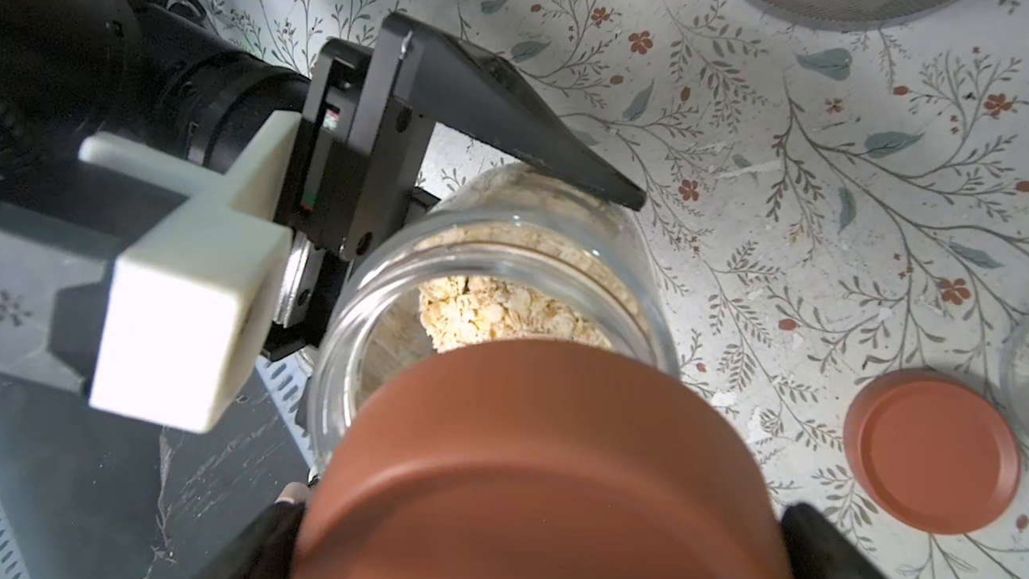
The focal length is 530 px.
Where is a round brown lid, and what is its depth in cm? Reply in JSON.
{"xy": [542, 555], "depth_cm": 7.5}
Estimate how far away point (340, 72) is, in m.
0.160
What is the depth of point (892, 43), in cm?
33.4
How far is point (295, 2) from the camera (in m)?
0.470
